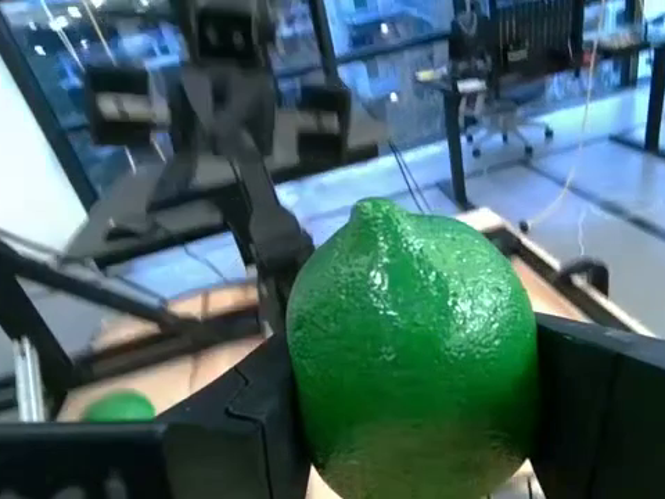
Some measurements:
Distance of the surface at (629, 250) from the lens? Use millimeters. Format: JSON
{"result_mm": 2040}
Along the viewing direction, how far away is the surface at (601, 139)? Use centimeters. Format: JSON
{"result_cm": 325.7}
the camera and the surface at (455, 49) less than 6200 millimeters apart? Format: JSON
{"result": true}
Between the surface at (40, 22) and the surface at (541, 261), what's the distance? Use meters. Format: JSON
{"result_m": 3.578}
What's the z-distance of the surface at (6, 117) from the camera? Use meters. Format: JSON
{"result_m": 3.038}
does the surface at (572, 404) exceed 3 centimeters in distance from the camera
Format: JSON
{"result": true}
